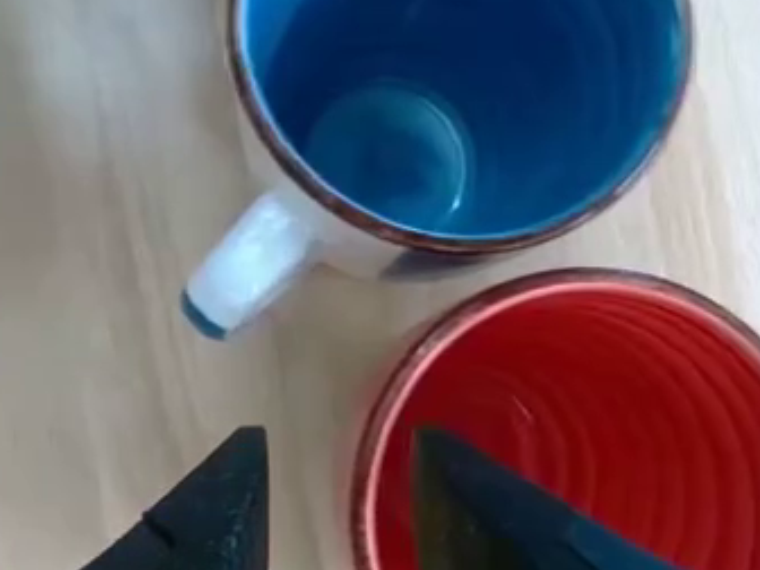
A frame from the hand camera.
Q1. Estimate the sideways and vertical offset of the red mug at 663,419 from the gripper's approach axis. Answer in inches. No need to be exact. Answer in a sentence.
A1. You'd move 3 in to the right and 1 in down.

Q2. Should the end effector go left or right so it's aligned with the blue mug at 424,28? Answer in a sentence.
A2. For the blue mug at 424,28, it's right.

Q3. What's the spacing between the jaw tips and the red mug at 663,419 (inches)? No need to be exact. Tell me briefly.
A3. 4 in from the fingertips.

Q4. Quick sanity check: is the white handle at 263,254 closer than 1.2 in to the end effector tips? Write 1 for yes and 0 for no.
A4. 0

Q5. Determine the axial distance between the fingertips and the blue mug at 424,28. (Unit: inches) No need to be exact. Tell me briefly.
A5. Roughly 5 in ahead of the tips.

